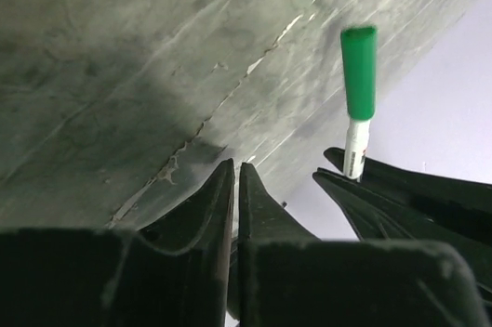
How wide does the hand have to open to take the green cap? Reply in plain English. roughly 1.1 cm
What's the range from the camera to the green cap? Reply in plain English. The green cap sits about 11.6 cm away.
